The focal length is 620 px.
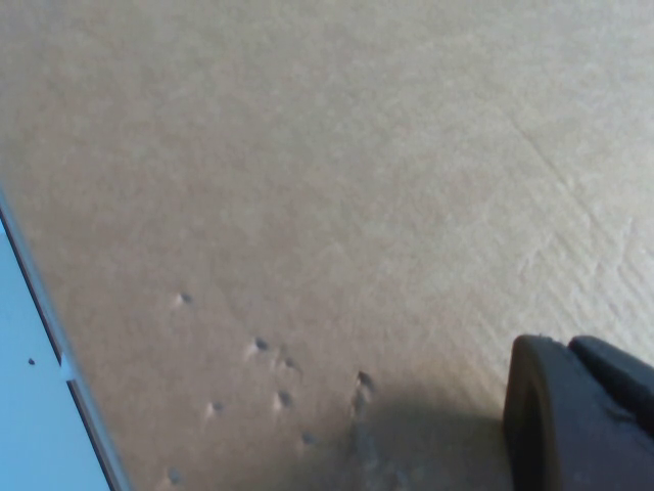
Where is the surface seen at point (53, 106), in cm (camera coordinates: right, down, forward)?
(-19.8, -10.7, 46.3)

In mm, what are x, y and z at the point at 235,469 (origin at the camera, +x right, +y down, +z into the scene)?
(-50, 124, 356)

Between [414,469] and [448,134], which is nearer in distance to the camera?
[414,469]

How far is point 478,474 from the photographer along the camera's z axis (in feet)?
1.179

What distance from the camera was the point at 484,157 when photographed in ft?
1.523

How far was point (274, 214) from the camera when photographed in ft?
1.422

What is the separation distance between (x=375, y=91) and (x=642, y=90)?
0.218m

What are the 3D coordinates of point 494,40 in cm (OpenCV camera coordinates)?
(14.4, -17.7, 52.7)

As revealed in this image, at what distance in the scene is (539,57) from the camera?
1.696ft

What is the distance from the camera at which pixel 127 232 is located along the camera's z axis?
0.419 m

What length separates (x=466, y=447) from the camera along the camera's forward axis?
1.201 feet

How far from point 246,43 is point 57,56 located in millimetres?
146

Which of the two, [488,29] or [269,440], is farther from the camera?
[488,29]

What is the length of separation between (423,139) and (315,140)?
0.082 meters

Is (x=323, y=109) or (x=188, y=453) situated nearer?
(x=188, y=453)

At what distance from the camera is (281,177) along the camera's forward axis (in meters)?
0.448

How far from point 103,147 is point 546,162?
32.3cm

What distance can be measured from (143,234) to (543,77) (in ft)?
1.107

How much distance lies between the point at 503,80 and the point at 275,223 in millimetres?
227

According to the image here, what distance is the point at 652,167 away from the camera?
47.3 centimetres

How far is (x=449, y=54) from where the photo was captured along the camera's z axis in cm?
51.3
